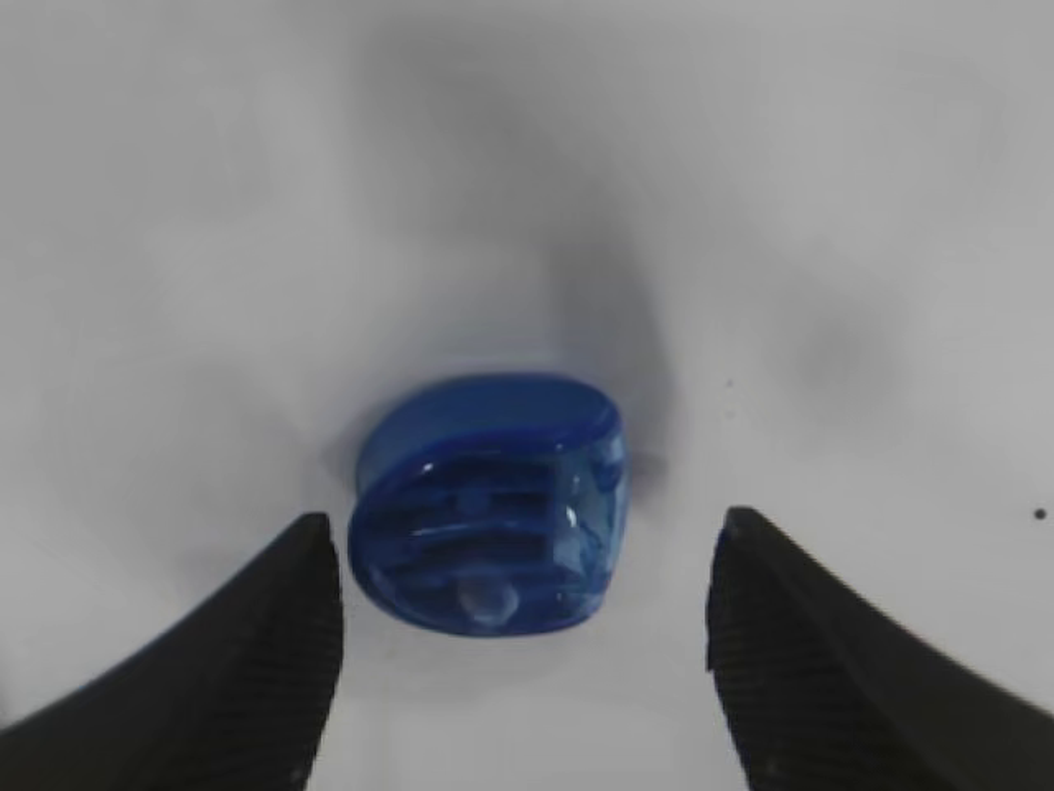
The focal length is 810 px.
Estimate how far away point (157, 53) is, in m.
0.10
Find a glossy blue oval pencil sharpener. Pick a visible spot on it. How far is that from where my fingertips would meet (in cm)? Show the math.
Where the fingertips would meet: pixel (522, 533), depth ~ 12.1 cm
Glossy blue oval pencil sharpener: pixel (488, 519), depth ~ 11.3 cm
Ahead = object depth - fingertip depth = 11.3 - 12.1 = -0.8 cm
Right of the fingertips ~ -0.5 cm
Down from the fingertips ~ -0.4 cm
Total distance = sqrt(ahead**2 + right**2 + down**2) = sqrt((-0.8)**2 + (-0.5)**2 + (-0.4)**2) = 1.0 cm
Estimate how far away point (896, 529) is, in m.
0.14
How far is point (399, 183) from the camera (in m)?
0.11
